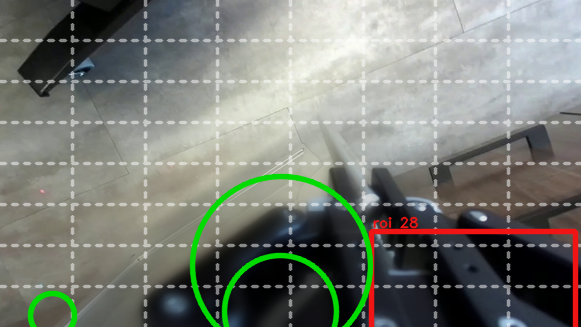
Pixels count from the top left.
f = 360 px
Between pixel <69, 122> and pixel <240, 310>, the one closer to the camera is pixel <240, 310>.
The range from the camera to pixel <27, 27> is thirty-five inches.
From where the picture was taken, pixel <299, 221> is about five inches away.
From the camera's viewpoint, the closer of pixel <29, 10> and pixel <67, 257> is pixel <29, 10>.
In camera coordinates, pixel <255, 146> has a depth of thirty-seven inches.
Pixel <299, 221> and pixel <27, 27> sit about forty-two inches from each other.
